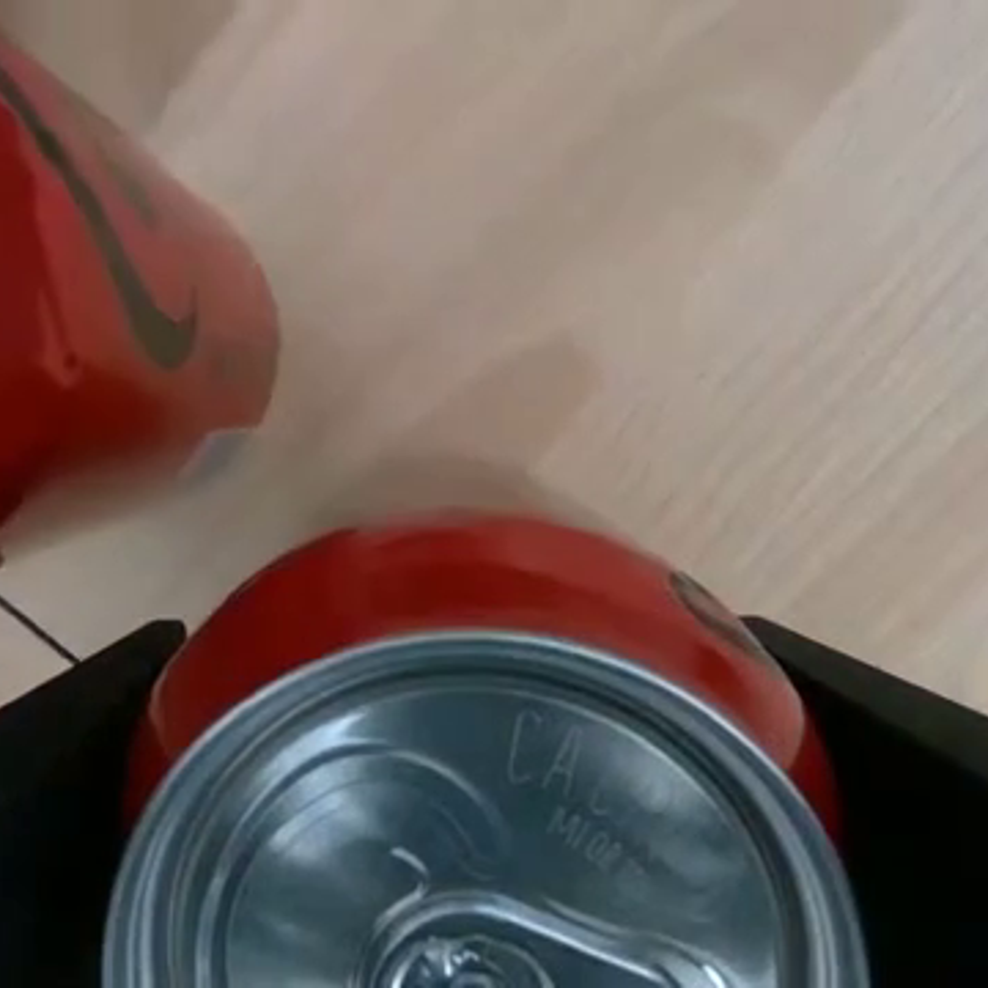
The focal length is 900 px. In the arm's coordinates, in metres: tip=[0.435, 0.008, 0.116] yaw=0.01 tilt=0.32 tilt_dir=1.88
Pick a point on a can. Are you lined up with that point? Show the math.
Can: pixel (481, 780)
Going straight down, the gripper lands at: (468, 651)
Gap right in the picture ≈ 0.002 m
Gap up in the picture ≈ -0.001 m
Picture right, in the arm's axes = (cos(yaw), sin(yaw)) = (cos(0.01), sin(0.01)) = (1.000, 0.010)
Picture up, in the arm's axes = (-sin(yaw), cos(yaw)) = (-0.010, 1.000)
Move = gap right · picture right + gap up · picture up = 0.002 · (1.000, 0.010) + (-0.001) · (-0.010, 1.000) = (0.002, -0.001) m
Goal = tip + move = (0.435, 0.008) + (0.002, -0.001) = (0.437, 0.007) m
Length of the move = √(0.002² + (-0.001)²) = 0.002 m
Lined up (within 0.02 m)? 0.002 < 0.02, so yes
